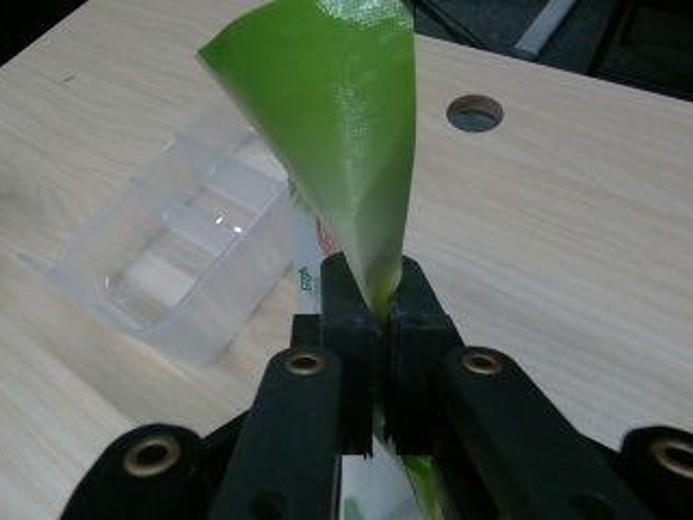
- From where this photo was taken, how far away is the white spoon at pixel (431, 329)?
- No white spoon in view.
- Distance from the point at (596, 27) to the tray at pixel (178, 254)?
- 57.6 inches.
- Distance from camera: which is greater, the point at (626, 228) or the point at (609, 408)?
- The point at (626, 228).
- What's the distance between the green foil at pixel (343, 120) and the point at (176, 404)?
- 11.4 inches.
